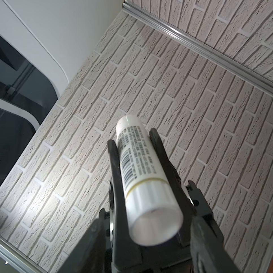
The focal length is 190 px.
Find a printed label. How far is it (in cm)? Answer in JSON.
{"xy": [136, 157], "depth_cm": 11.3}
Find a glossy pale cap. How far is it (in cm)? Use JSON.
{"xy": [155, 218], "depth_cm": 8.6}
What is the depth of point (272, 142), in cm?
79.8
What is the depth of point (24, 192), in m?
0.731
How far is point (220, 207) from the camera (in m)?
0.740
